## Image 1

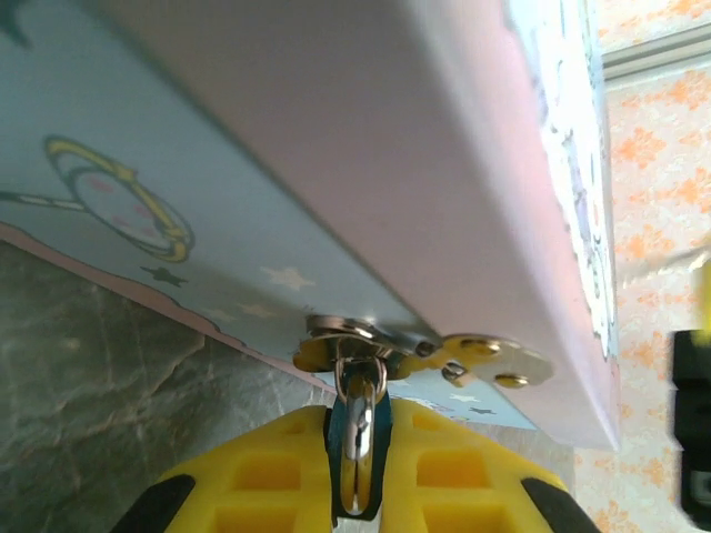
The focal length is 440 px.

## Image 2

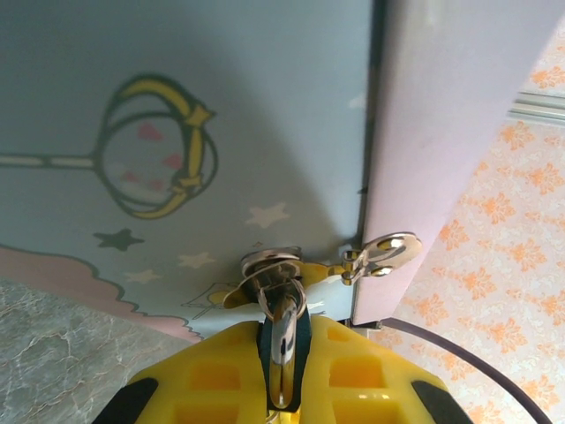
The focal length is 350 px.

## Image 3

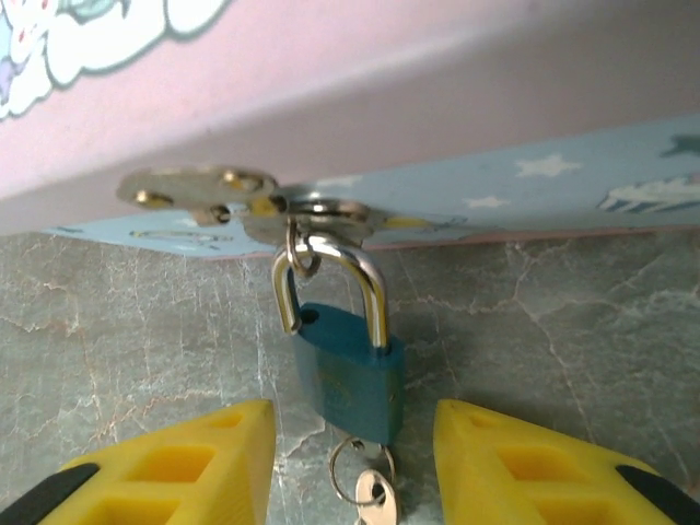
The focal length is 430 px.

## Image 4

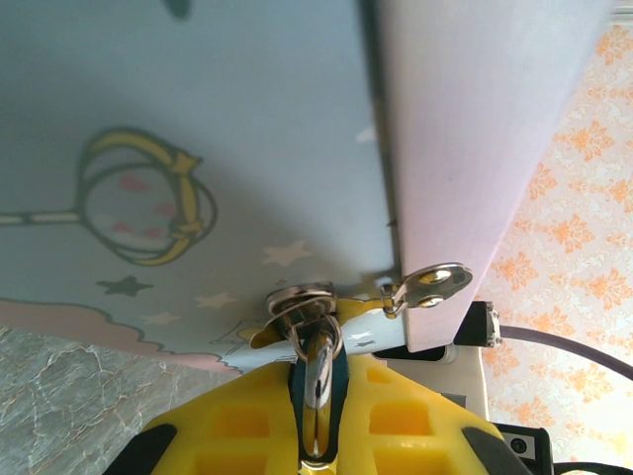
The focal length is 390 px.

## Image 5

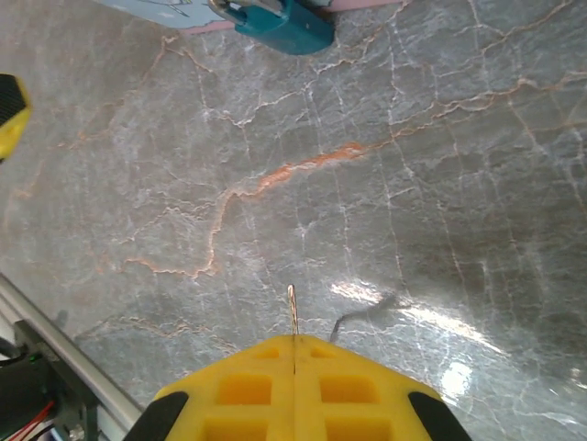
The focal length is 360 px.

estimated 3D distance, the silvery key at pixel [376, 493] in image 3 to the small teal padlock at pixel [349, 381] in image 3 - 1.4 inches
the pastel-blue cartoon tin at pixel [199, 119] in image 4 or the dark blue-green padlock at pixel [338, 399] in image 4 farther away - The dark blue-green padlock
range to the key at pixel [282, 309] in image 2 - 2.5 inches
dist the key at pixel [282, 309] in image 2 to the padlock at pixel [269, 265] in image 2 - 0.4 inches
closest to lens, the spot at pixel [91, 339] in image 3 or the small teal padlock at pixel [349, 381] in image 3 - The small teal padlock at pixel [349, 381] in image 3
